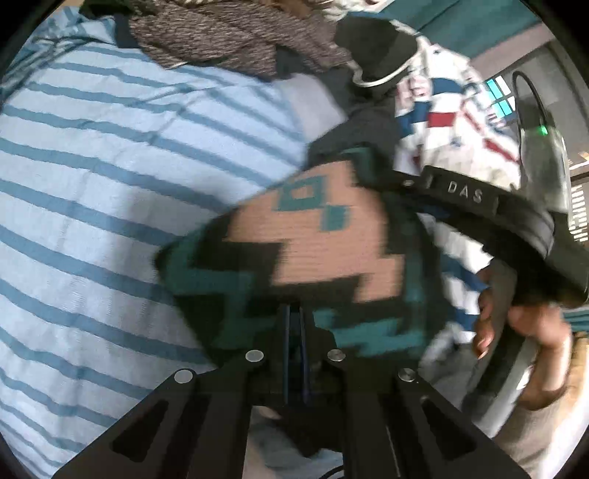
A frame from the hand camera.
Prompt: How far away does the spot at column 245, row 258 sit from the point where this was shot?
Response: approx. 5.8 in

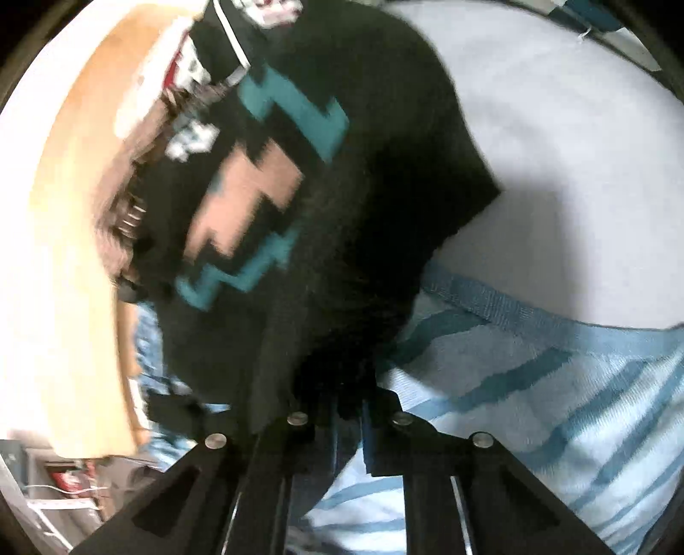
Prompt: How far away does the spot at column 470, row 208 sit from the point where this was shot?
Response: approx. 5.0 in

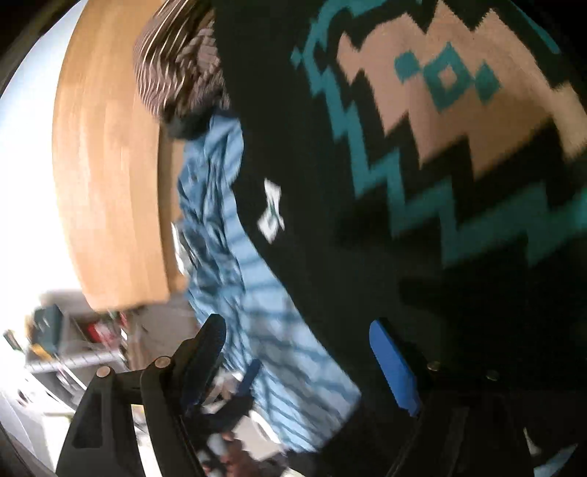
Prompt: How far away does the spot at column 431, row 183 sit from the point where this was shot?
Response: approx. 3.8 in

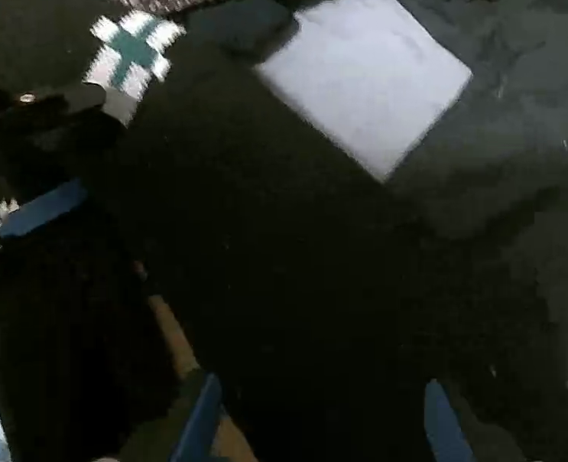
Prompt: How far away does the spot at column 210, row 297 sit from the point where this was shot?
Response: approx. 7.3 in

